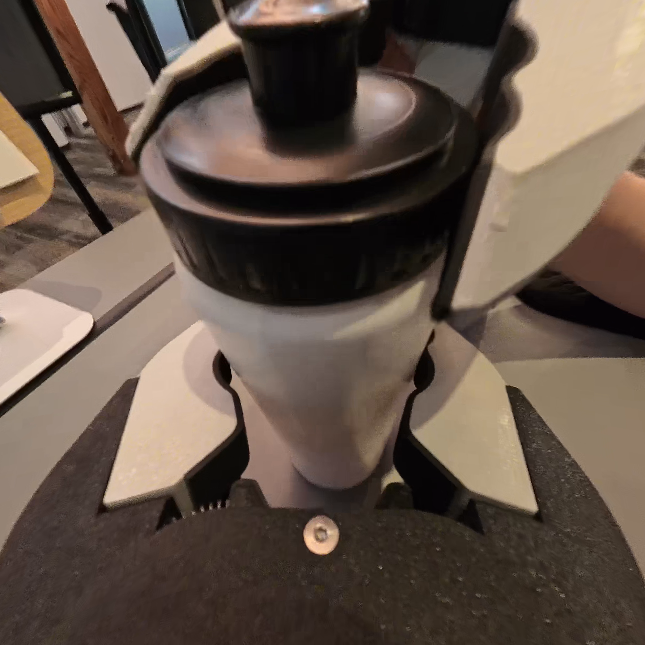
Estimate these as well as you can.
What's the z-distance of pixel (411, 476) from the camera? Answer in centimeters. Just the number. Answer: 7.1
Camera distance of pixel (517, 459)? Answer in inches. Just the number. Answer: 2.6
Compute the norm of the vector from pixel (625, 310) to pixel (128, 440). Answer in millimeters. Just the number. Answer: 379
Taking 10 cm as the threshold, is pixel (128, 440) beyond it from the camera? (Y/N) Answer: N
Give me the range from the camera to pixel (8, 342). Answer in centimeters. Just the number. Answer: 30.6
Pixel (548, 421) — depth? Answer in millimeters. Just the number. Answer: 223
